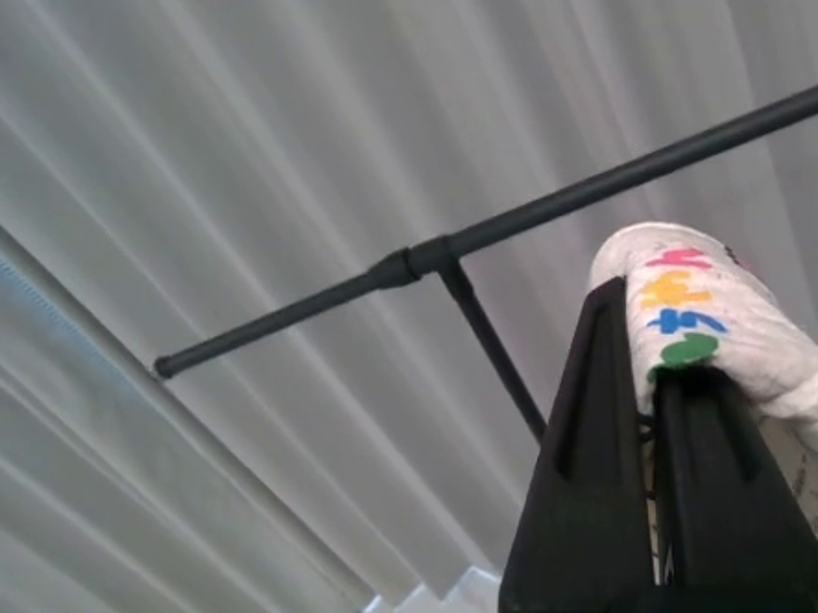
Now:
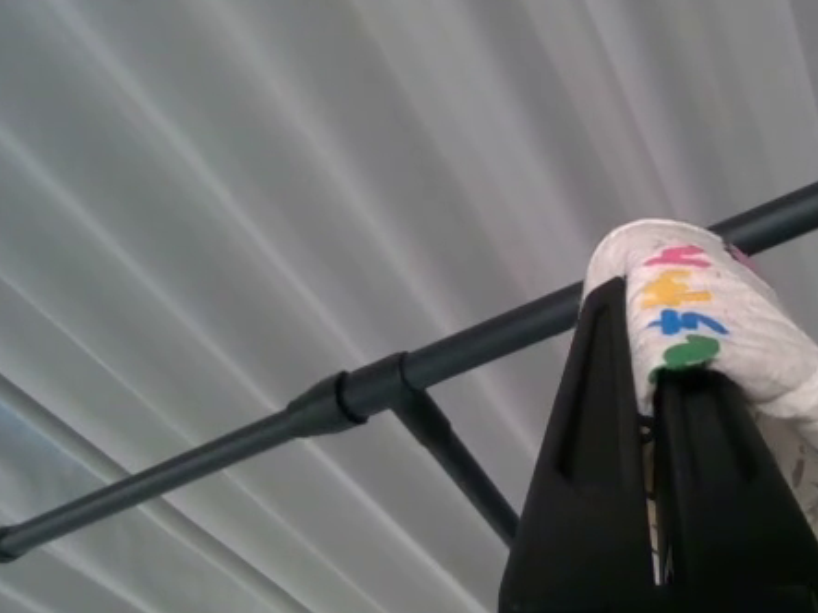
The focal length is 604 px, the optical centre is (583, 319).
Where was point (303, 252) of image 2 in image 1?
[339, 219]
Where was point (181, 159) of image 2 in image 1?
[247, 138]
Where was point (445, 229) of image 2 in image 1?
[456, 204]
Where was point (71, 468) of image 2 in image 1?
[124, 402]
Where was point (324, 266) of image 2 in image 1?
[354, 232]
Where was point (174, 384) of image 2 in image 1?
[221, 330]
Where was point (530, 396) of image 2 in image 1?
[520, 351]
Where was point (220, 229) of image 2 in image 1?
[273, 197]
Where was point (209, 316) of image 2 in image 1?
[256, 271]
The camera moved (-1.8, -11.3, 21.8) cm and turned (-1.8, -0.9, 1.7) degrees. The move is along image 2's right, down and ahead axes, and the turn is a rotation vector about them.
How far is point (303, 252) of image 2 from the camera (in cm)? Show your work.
Match in image 1: (339, 219)
Lens distortion: small
Without the rotation = (339, 219) rotated by (1.8, 0.9, -1.7) degrees = (346, 207)
Shift in y = 207 - 252 = -45 px
Pixels from centre = 207 - 319 = -112 px
Depth = (focal length * move down - pixels from centre * move ahead) / shift = (604 * (-11.3) - (-112) * 21.8) / (-45) = (-6825.2 - (-2441.6)) / (-45) = -4383.6 / (-45) = 97.4 cm
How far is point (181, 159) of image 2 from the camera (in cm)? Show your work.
Match in image 1: (247, 138)
Lens distortion: small
Without the rotation = (247, 138) rotated by (1.8, 0.9, -1.7) degrees = (251, 129)
Shift in x = 251 - 181 = 70 px
Pixels from centre = 251 - 583 = -332 px
Depth = (focal length * move right - pixels from centre * move ahead) / shift = (604 * (-1.8) - (-332) * 21.8) / 70 = (-1087.2 - (-7237.6)) / 70 = 6150.4 / 70 = 87.9 cm
